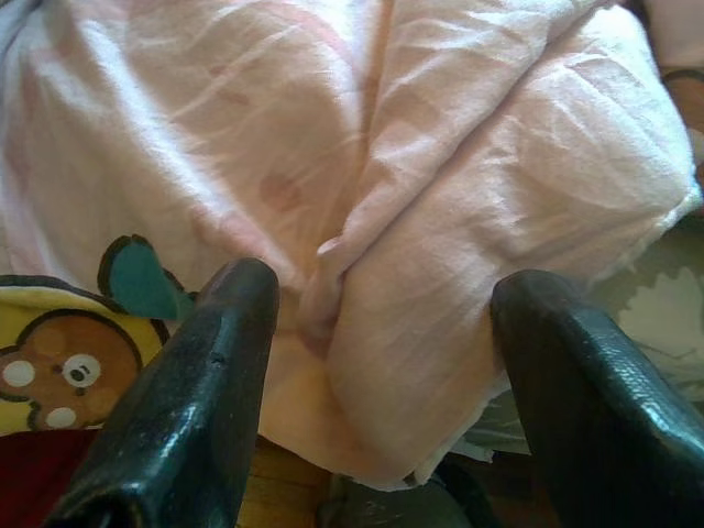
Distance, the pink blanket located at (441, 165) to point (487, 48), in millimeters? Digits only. 33
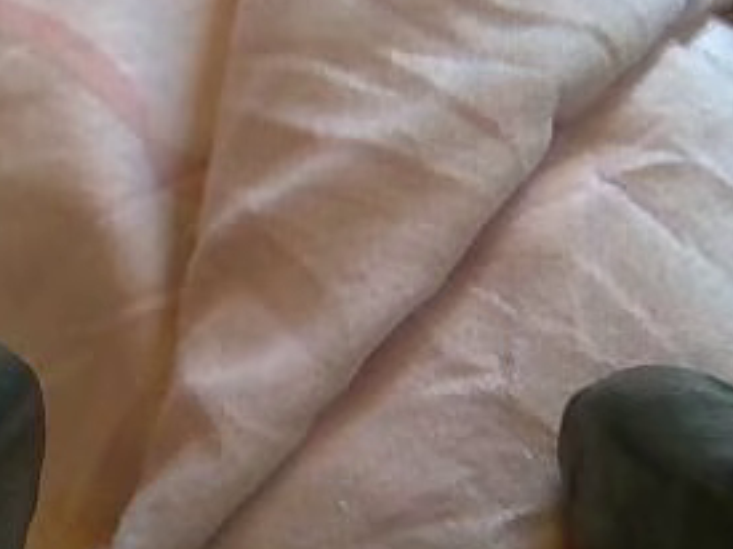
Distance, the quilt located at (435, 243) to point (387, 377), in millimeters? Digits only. 17
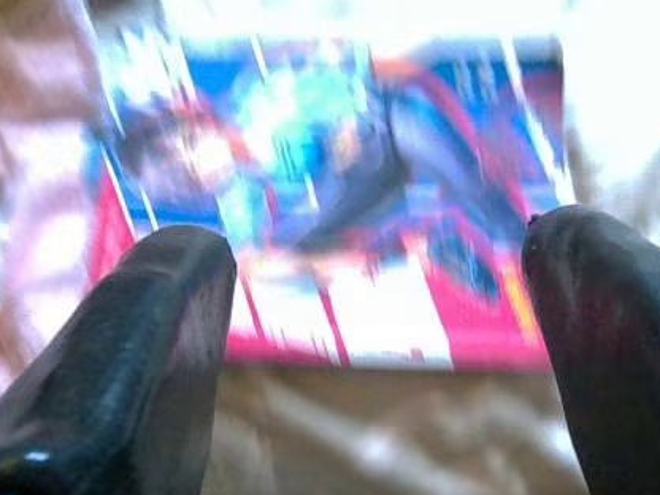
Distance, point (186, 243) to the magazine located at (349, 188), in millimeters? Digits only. 208
